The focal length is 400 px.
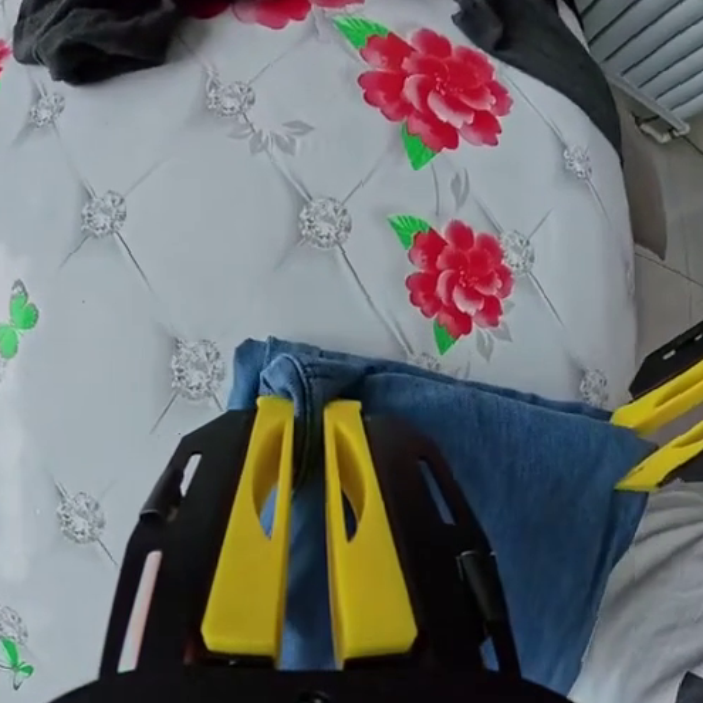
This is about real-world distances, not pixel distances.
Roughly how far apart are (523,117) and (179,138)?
28.3 centimetres

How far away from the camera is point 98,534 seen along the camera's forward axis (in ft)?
0.66

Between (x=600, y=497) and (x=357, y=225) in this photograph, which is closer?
(x=600, y=497)

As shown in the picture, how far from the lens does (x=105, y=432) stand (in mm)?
212

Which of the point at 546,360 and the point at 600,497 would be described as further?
the point at 546,360

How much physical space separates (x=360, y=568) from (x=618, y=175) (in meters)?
0.44

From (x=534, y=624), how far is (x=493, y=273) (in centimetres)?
23.3

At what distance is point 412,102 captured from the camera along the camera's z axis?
0.29m

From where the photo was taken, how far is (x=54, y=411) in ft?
0.68

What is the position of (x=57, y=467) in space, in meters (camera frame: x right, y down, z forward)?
(-0.186, 0.069, 0.202)

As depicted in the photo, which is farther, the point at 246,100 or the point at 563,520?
the point at 246,100

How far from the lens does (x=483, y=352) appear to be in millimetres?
270

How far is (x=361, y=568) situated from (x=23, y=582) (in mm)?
279

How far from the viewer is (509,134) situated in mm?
303

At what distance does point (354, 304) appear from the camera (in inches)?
10.04

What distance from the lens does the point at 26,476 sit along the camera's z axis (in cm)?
19.6

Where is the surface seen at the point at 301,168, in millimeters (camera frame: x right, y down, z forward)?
(-32, -126, 260)

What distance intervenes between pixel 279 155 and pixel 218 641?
27.7cm

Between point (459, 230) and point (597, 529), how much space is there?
21.6 cm

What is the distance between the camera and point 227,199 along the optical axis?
0.25 metres

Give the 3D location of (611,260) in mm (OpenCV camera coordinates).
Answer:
(228, -85, 309)
